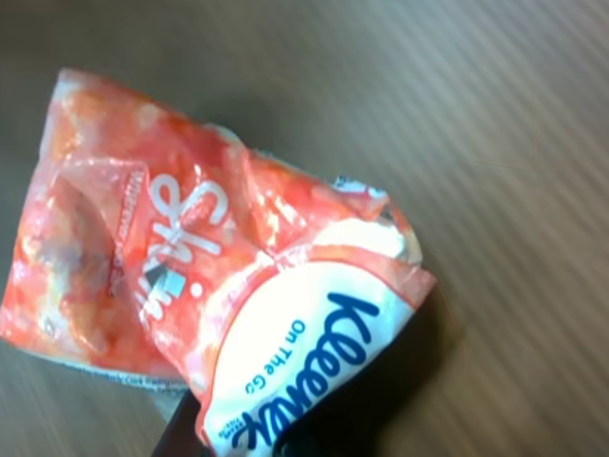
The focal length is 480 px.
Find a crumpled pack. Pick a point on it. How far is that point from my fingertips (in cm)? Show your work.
Where the fingertips would meet: at (243, 411), depth ≈ 9.5 cm
Crumpled pack: at (175, 266), depth ≈ 7.8 cm
Forward = object depth - fingertip depth = 7.8 - 9.5 = -1.7 cm
Right of the fingertips ≈ -1.1 cm
Down from the fingertips ≈ -3.0 cm
Total distance = √(forward² + right² + down²) = √((-1.7)² + (-1.1)² + (-3.0)²) = 3.6 cm
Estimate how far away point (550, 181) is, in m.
0.08
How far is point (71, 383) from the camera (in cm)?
12.4
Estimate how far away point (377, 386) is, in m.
0.09
